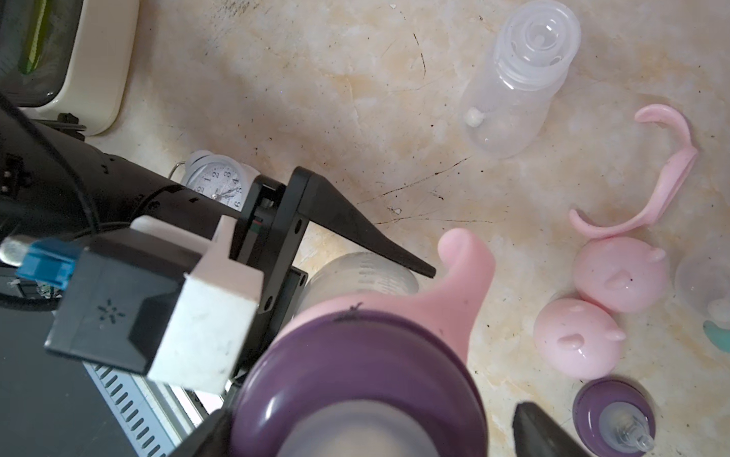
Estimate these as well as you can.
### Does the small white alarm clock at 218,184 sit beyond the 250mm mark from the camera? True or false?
True.

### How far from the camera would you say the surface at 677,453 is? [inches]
It's roughly 11.9in from the lens.

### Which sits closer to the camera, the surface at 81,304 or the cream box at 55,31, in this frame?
Looks like the surface at 81,304.

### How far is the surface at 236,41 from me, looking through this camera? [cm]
Around 42.3cm.

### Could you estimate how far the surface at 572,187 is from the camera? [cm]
34.9cm from the camera.

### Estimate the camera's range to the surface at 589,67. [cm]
36.4cm.

